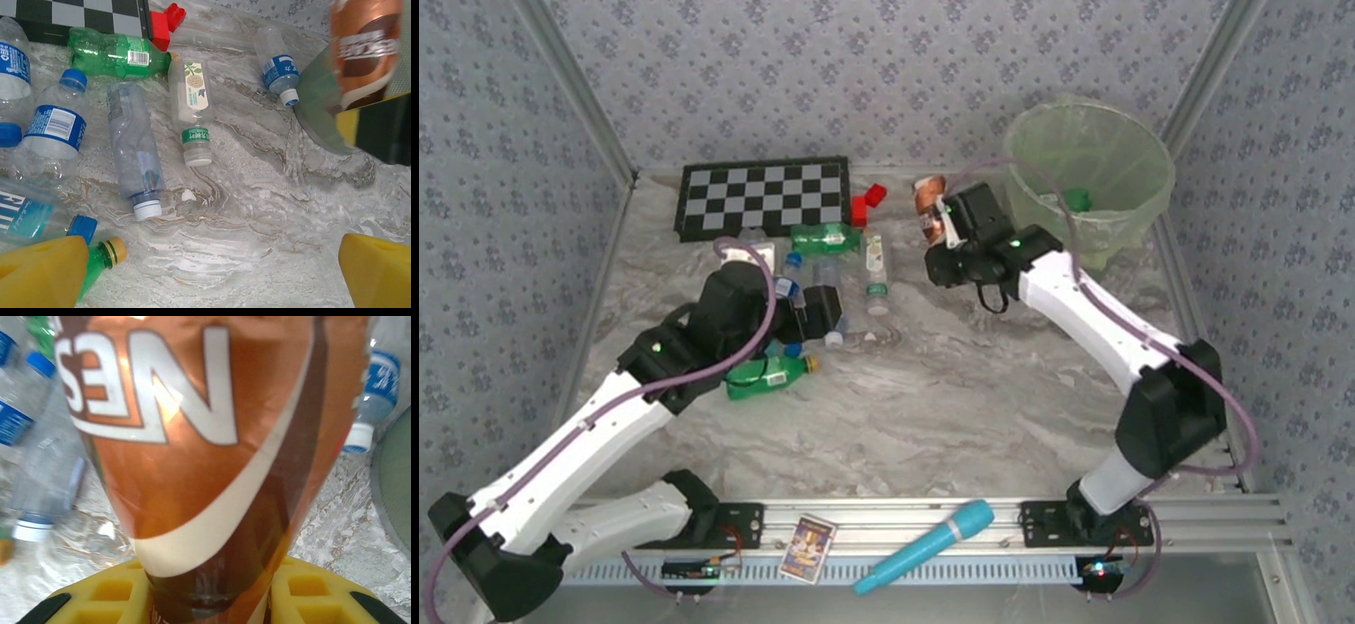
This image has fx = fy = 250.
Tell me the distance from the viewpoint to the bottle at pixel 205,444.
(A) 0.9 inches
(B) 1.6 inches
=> B
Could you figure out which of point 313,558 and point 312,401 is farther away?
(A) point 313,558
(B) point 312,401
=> A
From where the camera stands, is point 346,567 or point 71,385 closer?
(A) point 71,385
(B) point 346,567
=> A
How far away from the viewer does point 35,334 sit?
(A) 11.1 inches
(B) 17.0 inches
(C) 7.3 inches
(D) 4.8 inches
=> A
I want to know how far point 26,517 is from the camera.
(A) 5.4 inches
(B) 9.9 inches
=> B
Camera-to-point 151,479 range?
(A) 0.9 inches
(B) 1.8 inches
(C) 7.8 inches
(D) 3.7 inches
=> B
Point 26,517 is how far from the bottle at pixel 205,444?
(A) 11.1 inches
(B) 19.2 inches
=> A
